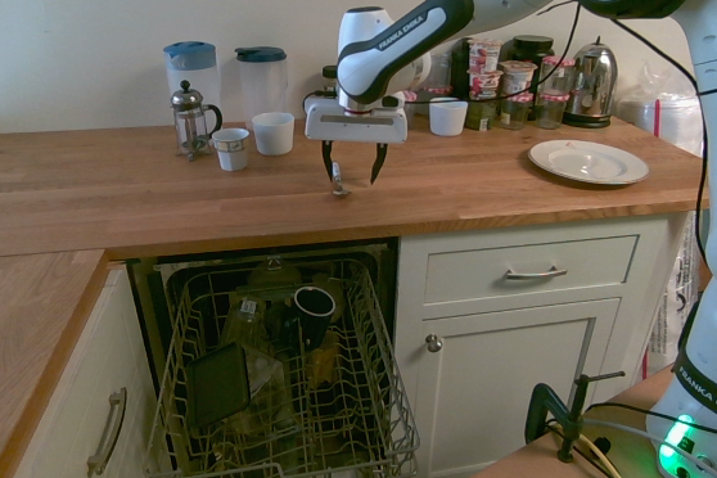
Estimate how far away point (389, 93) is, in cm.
83.8
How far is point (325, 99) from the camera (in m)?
0.989
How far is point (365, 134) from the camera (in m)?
1.006
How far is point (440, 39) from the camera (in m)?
0.715
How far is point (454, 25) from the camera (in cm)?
69.6
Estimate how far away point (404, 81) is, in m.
0.844
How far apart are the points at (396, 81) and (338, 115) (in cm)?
19.2
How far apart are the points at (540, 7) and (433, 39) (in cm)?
14.5
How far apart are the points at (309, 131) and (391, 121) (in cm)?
16.1
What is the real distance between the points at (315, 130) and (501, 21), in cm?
42.1
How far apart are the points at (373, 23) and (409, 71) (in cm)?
11.2
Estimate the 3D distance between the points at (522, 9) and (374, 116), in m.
0.365
